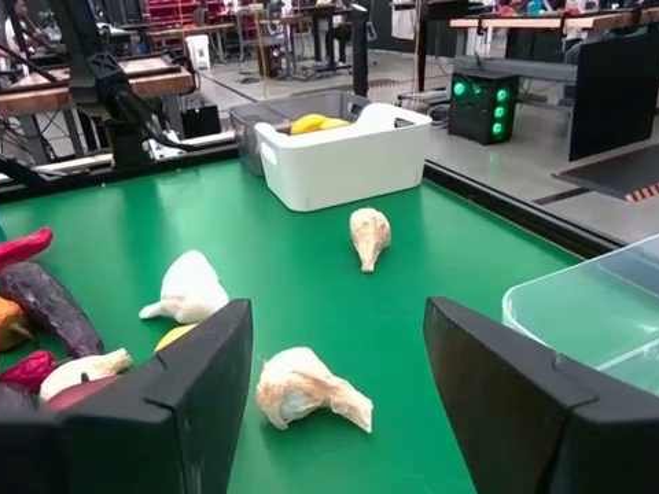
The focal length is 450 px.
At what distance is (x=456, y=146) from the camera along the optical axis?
3.450m

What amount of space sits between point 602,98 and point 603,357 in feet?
10.300

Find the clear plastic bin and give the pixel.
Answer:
(622, 323)

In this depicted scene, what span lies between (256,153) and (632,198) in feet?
8.133

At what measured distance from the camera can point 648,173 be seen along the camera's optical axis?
2.726 meters

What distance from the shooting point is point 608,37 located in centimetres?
273.0

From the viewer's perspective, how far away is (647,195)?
2.472 m

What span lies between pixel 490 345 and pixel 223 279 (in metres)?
0.354

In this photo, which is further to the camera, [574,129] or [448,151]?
[448,151]

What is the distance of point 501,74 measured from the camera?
3.288 meters

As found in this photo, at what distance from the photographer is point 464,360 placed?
87 millimetres

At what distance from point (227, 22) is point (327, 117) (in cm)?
425.7

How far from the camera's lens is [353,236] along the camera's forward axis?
1.406 ft

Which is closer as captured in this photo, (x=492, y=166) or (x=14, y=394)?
(x=14, y=394)

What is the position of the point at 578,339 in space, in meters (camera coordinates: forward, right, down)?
(0.276, 0.147, 0.055)

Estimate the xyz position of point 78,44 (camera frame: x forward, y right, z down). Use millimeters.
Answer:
(567, -337, -272)

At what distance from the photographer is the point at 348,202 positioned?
1.788 ft

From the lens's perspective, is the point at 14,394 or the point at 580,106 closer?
the point at 14,394
